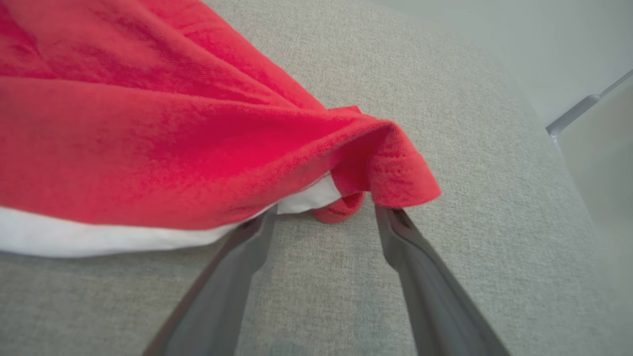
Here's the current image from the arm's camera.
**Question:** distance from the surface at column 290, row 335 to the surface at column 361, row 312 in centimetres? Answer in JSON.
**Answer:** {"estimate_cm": 3.4}

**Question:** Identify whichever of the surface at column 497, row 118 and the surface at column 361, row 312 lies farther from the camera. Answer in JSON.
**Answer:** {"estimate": "surface at column 497, row 118"}

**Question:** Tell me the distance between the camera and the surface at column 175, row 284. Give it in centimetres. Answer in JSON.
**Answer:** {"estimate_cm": 9.9}

